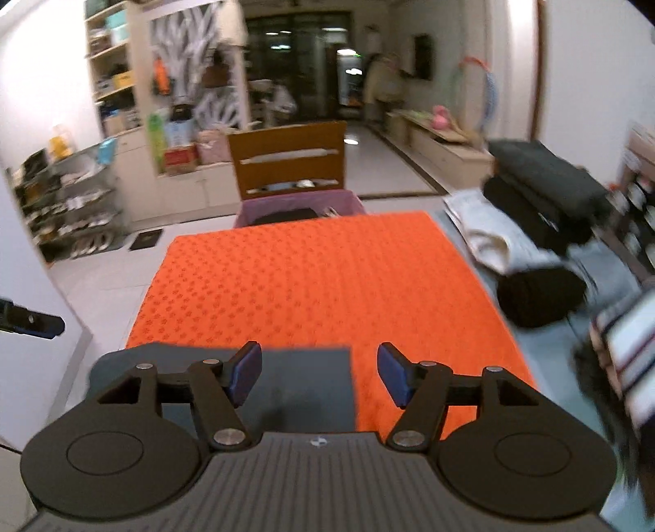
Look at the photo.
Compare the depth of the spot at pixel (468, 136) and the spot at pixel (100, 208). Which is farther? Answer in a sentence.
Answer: That would be the spot at pixel (468, 136).
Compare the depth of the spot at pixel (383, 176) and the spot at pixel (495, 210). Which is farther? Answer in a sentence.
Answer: That would be the spot at pixel (383, 176).
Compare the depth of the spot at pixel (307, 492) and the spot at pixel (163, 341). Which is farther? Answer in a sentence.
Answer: That would be the spot at pixel (163, 341).
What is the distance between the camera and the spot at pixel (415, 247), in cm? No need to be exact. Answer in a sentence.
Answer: It's about 60 cm away.
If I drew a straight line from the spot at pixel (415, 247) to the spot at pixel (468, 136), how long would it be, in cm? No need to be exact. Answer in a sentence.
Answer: That's roughly 277 cm.
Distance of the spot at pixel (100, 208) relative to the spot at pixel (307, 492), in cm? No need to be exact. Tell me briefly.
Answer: ~287 cm
